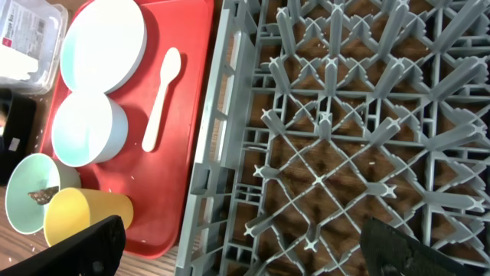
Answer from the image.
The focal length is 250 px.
From fingertips to the large square grey plastic crate at 329,138, what's the distance (centimeters)? Just the number. -> 21.3
